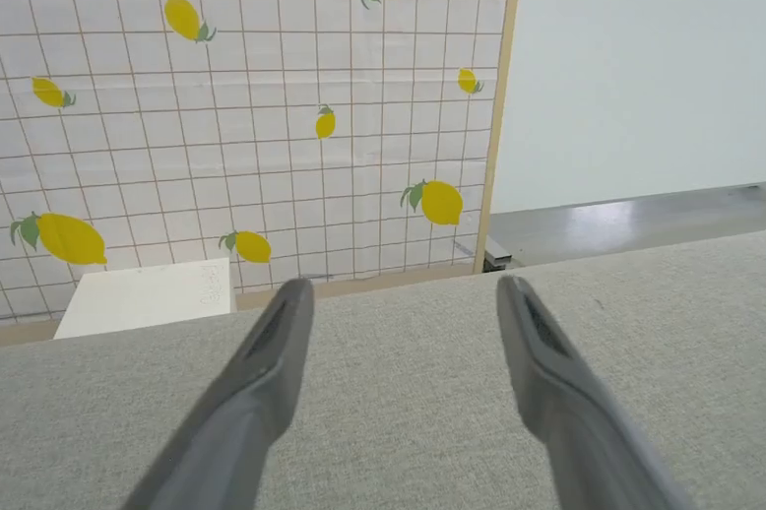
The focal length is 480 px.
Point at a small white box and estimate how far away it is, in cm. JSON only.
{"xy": [145, 295], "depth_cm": 70.9}
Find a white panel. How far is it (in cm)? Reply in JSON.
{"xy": [691, 61], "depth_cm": 110.7}
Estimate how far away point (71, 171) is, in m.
0.672
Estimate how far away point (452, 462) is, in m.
0.203
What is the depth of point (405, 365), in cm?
26.1
